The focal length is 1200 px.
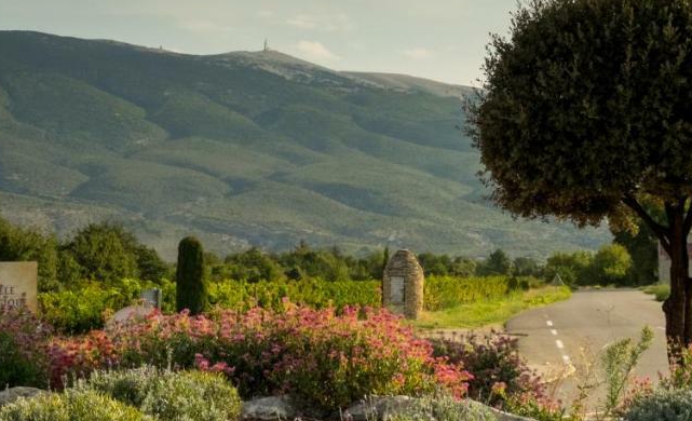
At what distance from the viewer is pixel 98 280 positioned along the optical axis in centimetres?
3522

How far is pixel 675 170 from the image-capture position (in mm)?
13709

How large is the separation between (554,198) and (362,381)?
515 cm

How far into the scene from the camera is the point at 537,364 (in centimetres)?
2001

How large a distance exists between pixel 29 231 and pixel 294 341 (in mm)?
23582

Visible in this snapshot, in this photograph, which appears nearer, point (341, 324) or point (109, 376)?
point (109, 376)

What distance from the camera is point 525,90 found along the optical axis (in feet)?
46.4

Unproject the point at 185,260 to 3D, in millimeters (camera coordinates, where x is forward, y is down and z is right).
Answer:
(22932, 966, -3095)

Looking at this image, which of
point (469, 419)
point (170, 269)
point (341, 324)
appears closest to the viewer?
point (469, 419)

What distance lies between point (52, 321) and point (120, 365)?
9404 millimetres

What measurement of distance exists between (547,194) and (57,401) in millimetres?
8712

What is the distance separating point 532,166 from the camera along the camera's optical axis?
47.2 feet

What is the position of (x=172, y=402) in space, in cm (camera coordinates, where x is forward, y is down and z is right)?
(846, 136, -123)

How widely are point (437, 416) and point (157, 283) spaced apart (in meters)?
22.4

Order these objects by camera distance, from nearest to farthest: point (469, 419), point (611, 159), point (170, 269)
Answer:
point (469, 419) < point (611, 159) < point (170, 269)

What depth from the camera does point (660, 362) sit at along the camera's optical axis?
20.7 metres

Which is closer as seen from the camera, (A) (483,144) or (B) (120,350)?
(B) (120,350)

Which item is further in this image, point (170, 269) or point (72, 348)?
point (170, 269)

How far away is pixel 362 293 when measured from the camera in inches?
1439

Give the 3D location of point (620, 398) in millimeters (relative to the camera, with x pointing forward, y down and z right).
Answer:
(12022, 1855, 2694)

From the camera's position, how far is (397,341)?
36.7 feet

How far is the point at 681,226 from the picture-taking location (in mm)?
15037

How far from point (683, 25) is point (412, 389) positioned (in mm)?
5773
